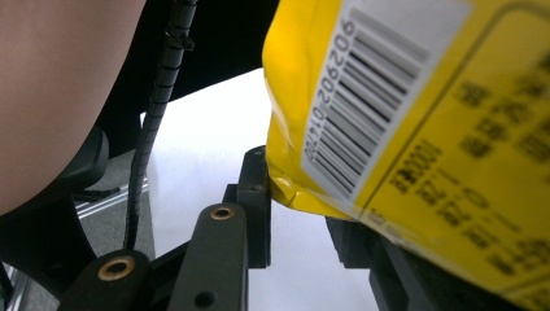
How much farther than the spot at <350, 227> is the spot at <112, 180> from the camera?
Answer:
Approximately 118.3 cm.
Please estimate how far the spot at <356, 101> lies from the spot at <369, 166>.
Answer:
Approximately 1.3 cm.
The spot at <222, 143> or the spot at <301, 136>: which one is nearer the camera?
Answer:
The spot at <301, 136>.
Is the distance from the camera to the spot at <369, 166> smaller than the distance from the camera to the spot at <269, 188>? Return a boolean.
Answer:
True
